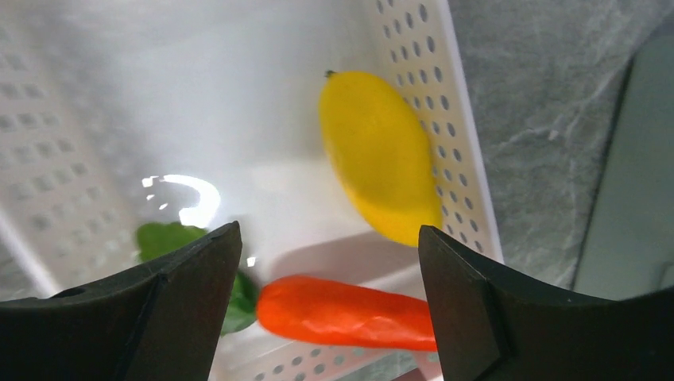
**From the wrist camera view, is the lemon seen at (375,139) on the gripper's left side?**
no

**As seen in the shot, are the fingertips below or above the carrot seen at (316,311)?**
In the shot, the fingertips are above the carrot seen at (316,311).

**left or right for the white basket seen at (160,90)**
The lateral correction needed for the white basket seen at (160,90) is to the left.

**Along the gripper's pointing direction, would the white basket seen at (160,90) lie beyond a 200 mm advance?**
no

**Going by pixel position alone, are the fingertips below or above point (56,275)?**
The fingertips appear above point (56,275) in the 2D image.

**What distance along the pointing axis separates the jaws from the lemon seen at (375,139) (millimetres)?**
In the gripper's forward direction, the gap from the tips to the lemon seen at (375,139) measures 65 mm.

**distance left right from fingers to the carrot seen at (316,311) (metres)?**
In the left-right direction, the carrot seen at (316,311) is displaced from the claw by 0.011 m to the left.

